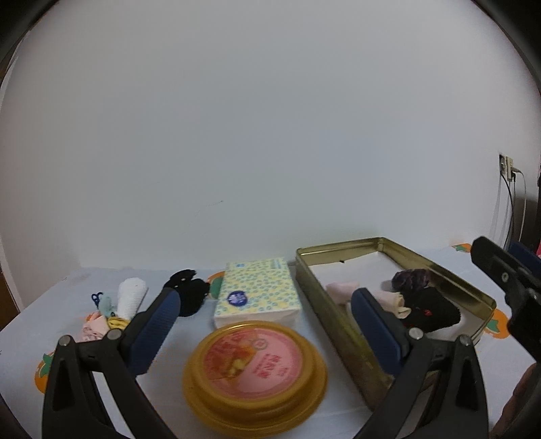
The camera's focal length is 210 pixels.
**Looking at this photo, what's the depth of the point at (x=276, y=169)?
A) 13.9 inches
B) 6.9 inches**
A) 13.9 inches

**farther from camera: the point at (x=141, y=249) or the point at (x=314, y=368)?
A) the point at (x=314, y=368)
B) the point at (x=141, y=249)**
B) the point at (x=141, y=249)

**How far does the camera sit from the point at (x=105, y=273)?
A) 48.6 inches
B) 15.1 inches
C) 27.1 inches**
B) 15.1 inches

**2.7 inches: is the point at (x=271, y=362) farther than that from the camera?
A) No
B) Yes**
B) Yes

**Range to the point at (x=371, y=358)?
A) 10.7 inches
B) 5.2 inches
C) 2.5 inches**
B) 5.2 inches

**What distance is the point at (x=270, y=213) from the camera at?
A) 14.9 inches
B) 8.8 inches**
A) 14.9 inches

